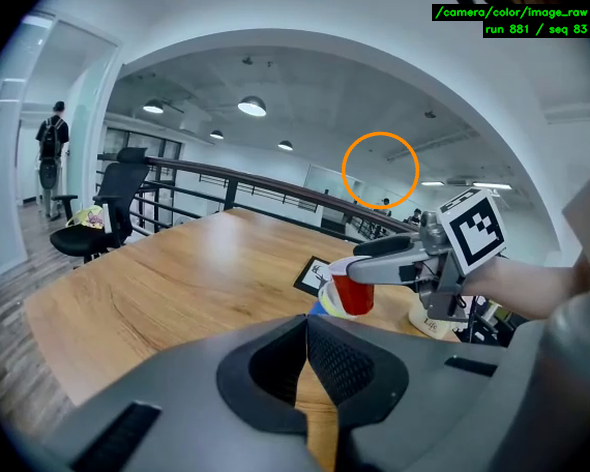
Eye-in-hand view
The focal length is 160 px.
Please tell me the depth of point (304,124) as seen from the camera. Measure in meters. 4.77 m
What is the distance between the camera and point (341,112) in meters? 3.69 m
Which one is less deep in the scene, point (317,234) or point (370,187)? Point (317,234)
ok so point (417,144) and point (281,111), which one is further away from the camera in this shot Point (281,111)
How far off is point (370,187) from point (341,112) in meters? 2.96 m
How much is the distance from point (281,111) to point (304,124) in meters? 0.92 m
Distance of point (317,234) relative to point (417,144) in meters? 5.31 m
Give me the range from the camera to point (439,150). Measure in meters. 3.12 m
